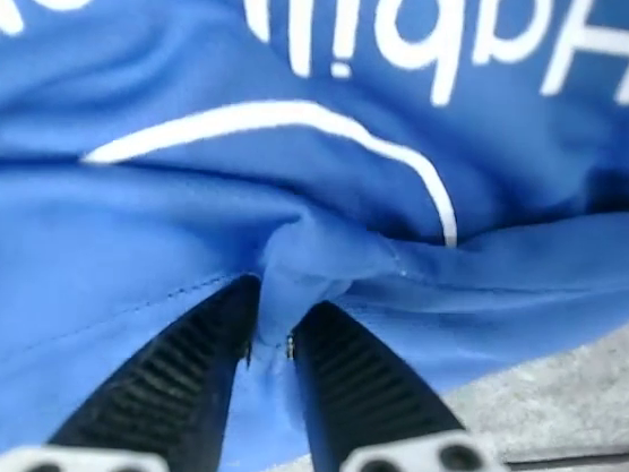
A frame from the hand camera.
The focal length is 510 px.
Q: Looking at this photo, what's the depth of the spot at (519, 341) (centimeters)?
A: 12.9 cm, roughly.
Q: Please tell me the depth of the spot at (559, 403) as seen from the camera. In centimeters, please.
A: Around 16.6 cm.
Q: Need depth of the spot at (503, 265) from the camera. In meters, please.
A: Its depth is about 0.115 m.
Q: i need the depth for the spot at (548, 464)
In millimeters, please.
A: 192 mm or so.
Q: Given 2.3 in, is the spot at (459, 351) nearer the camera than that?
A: no
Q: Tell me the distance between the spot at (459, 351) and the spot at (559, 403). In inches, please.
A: Around 2.4 in, point to point.
